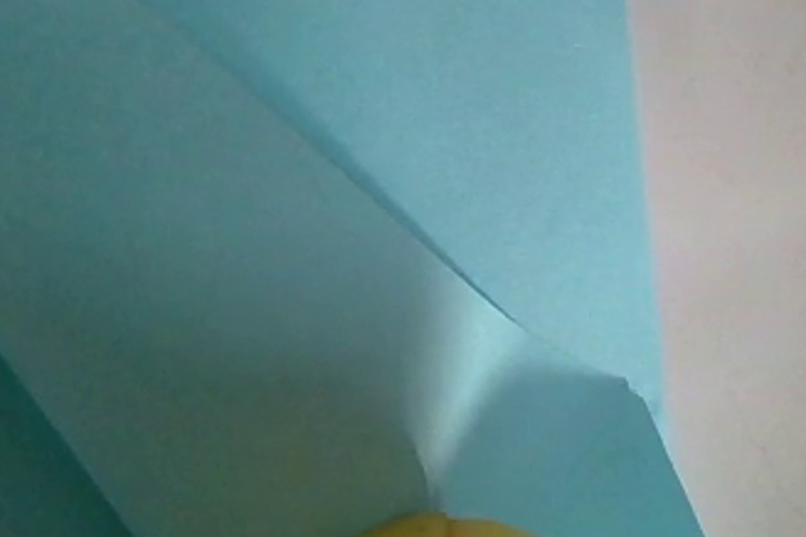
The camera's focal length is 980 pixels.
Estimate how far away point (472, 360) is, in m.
0.093
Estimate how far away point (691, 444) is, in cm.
12.2
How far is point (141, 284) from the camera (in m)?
0.071
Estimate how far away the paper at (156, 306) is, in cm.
7.7
